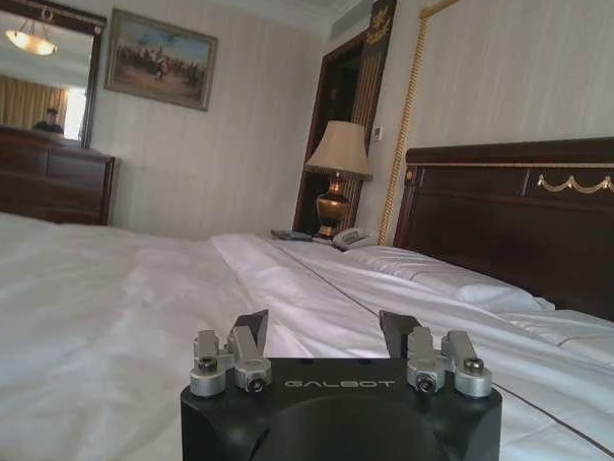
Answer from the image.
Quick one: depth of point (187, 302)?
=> around 77.5 cm
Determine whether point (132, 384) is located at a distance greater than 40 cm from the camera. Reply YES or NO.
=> YES
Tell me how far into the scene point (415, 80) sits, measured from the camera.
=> around 221.0 cm
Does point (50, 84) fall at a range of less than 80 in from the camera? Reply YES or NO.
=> NO
